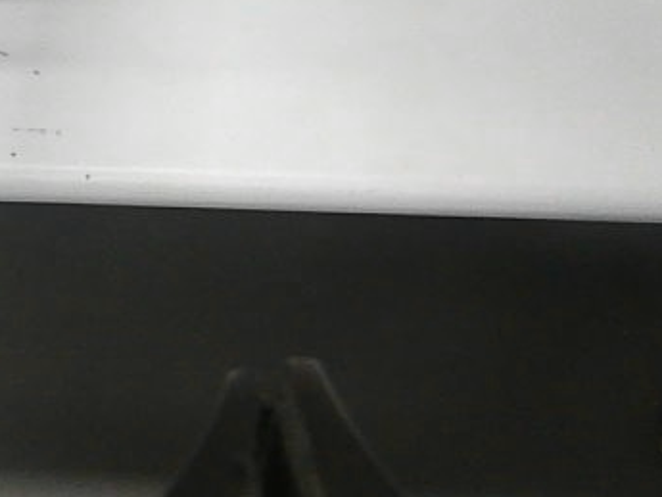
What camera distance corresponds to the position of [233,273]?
1083 millimetres

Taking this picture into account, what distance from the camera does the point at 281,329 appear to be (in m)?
1.071

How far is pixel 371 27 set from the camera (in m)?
0.395

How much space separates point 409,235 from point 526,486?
0.295 metres

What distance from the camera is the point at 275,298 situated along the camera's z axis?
3.543ft

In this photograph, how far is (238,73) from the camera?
38.7 cm

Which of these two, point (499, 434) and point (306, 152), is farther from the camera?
point (499, 434)

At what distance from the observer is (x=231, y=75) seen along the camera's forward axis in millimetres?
387

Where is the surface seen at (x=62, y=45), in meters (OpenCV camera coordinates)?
(-0.114, -0.086, 0.389)

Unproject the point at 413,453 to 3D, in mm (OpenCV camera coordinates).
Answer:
(87, 218, 1039)

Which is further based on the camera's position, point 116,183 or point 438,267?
point 438,267

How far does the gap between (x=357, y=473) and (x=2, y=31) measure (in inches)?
13.91

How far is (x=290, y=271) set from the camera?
1.089 m

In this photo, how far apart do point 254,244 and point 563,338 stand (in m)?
0.360

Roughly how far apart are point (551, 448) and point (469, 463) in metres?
0.089

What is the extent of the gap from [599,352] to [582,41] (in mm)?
736

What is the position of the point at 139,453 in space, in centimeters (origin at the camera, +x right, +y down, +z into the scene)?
(-20.8, 22.1, 103.0)

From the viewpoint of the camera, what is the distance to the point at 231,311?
3.521 ft

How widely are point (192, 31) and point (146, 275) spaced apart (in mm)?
714

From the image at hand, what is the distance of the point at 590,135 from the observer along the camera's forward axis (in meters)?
0.381
